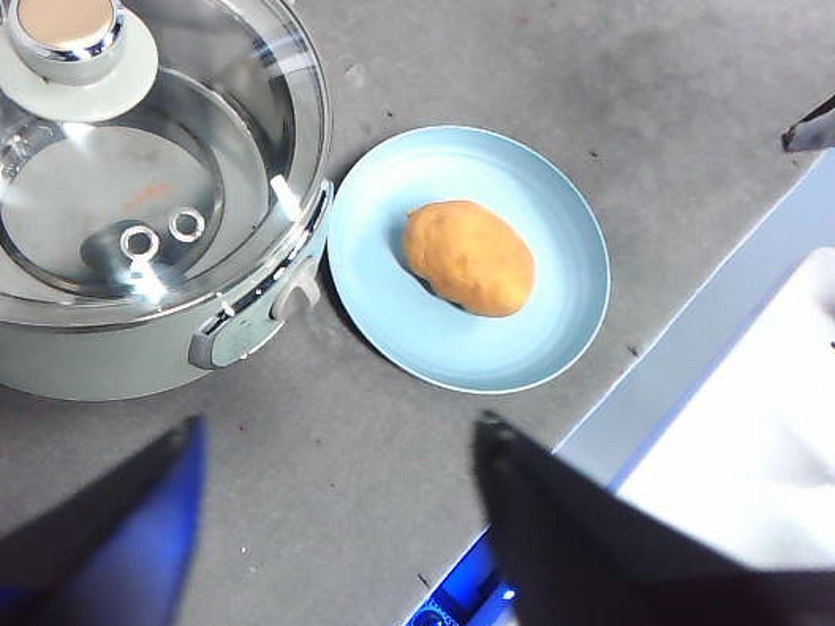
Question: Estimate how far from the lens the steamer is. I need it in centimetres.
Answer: Close to 33.7 cm.

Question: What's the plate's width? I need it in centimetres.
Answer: Approximately 19.9 cm.

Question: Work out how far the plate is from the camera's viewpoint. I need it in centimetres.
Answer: Its depth is about 49.5 cm.

